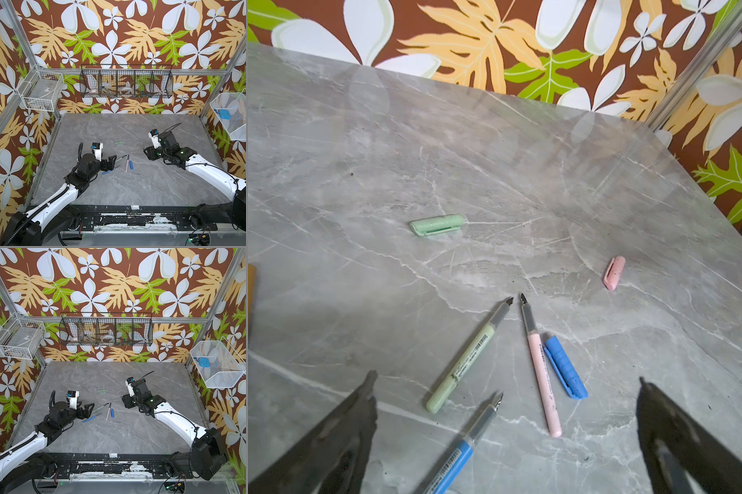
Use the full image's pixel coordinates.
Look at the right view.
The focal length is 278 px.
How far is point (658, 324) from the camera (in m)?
0.357
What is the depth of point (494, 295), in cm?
29.1
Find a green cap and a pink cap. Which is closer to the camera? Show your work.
Green cap: pixel (438, 225), depth ~ 30.4 cm
Pink cap: pixel (613, 273), depth ~ 36.3 cm
Comparison: 30.4 < 36.3
Closer to the camera: green cap
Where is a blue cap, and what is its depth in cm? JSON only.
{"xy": [565, 367], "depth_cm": 26.5}
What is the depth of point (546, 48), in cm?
51.8
